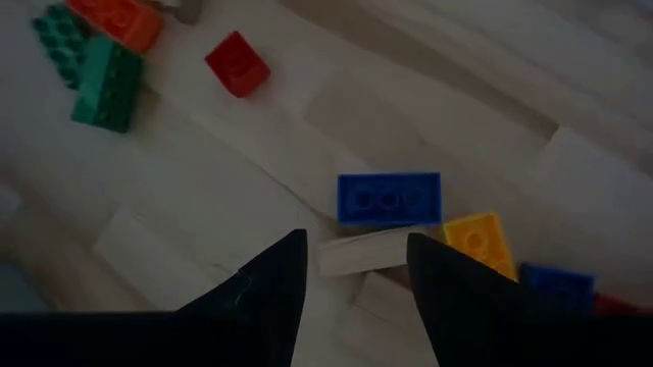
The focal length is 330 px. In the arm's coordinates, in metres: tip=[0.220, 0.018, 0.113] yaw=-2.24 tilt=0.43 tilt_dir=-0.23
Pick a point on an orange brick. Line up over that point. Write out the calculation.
Orange brick: at (472, 232)
Going straight down, the gripper lands at: (377, 218)
Error right in the picture ≈ 0.059 m
Error up in the picture ≈ -0.008 m
Picture right, in the arm's axes = (cos(yaw), sin(yaw)) = (cos(-2.24), sin(-2.24)) = (-0.620, -0.784)
Picture up, in the arm's axes = (-sin(yaw), cos(yaw)) = (0.784, -0.620)
Move = error right · picture right + error up · picture up = 0.059 · (-0.620, -0.784) + (-0.008) · (0.784, -0.620) = (-0.043, -0.041) m
Goal = tip + move = (0.220, 0.018) + (-0.043, -0.041) = (0.177, -0.023) m
Distance to move = √((-0.043)² + (-0.041)²) = 0.059 m
Lined up already (within 0.02 m)? 0.059 ≥ 0.02, so no
